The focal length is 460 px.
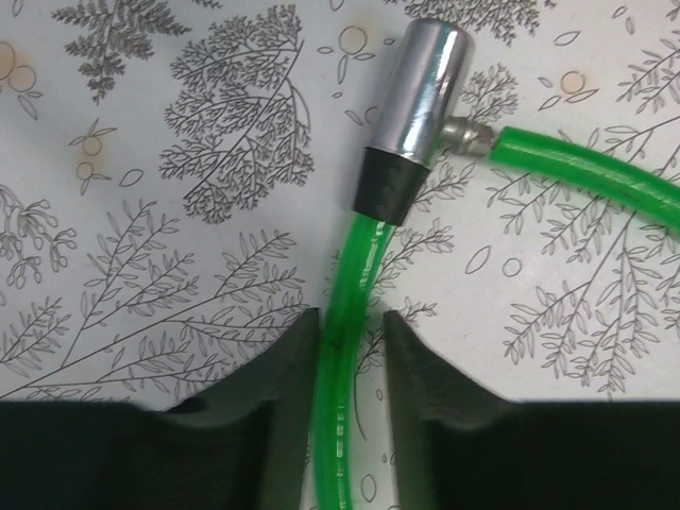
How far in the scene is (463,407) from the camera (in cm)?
7.2

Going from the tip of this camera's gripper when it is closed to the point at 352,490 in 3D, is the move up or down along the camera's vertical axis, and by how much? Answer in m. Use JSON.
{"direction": "down", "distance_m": 0.060}

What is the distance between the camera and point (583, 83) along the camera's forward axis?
140 millimetres

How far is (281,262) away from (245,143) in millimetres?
41

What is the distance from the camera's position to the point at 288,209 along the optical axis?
0.151 m

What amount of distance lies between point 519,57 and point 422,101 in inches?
1.56

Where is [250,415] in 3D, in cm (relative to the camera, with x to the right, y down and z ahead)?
(-1.3, 2.3, 6.6)

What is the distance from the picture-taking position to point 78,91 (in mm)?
156

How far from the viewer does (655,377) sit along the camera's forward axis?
0.466ft

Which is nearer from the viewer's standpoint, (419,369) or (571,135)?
(419,369)

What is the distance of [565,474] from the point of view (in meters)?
0.030

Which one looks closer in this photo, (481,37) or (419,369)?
(419,369)

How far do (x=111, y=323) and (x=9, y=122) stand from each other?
7.7cm

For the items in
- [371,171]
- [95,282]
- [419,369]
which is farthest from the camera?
[95,282]

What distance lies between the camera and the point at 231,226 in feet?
0.503

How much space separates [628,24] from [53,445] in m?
0.174

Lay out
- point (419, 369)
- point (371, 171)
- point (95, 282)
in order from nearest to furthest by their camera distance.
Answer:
1. point (419, 369)
2. point (371, 171)
3. point (95, 282)

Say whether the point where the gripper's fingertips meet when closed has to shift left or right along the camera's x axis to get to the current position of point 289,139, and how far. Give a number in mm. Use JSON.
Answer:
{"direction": "left", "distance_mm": 20}

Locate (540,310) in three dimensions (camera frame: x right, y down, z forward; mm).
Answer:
(65, 18, 145)

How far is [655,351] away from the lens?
142mm

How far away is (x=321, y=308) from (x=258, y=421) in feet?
0.292

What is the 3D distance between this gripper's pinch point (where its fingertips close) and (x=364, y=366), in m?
0.017

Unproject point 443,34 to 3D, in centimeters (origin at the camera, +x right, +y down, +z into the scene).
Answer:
(2.9, -6.2, 12.7)

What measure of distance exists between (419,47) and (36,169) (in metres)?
0.133

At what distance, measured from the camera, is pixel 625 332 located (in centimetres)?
14.2

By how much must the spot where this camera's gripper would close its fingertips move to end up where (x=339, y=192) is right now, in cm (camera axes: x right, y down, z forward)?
(-0.4, -4.0, 0.0)
